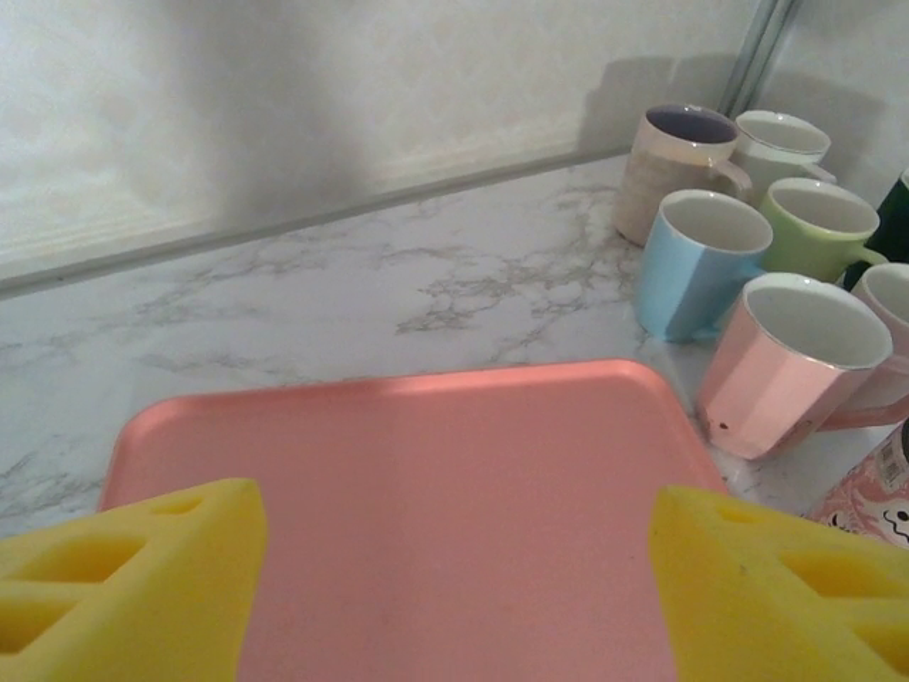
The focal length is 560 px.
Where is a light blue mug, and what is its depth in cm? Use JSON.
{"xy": [733, 233], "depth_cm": 43.0}
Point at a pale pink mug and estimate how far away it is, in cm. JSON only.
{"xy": [764, 363], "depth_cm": 31.9}
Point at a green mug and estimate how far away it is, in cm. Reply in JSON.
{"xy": [834, 226], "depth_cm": 45.4}
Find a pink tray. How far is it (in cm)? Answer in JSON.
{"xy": [459, 517], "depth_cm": 34.0}
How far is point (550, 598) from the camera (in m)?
0.31
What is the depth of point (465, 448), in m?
0.38
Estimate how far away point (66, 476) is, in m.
0.34
